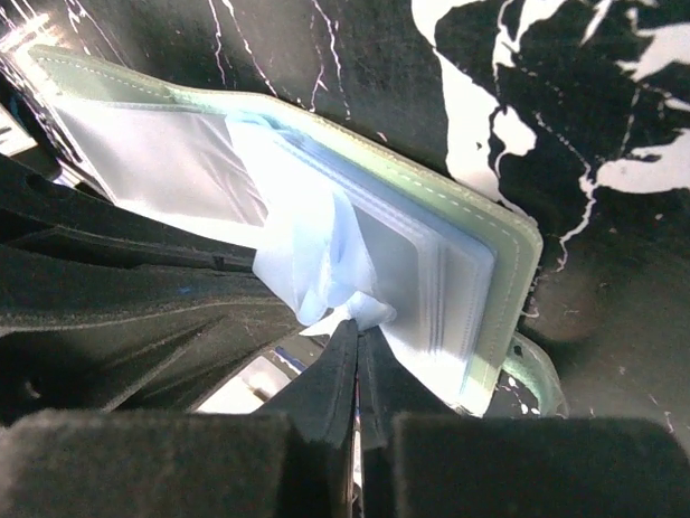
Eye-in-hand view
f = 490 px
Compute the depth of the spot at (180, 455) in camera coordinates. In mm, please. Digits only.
32
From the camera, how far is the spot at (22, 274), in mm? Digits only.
94
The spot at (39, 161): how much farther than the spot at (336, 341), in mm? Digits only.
276
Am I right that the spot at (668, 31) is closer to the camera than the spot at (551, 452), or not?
no
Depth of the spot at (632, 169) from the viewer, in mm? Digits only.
67
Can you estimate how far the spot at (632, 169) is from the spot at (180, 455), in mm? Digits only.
68
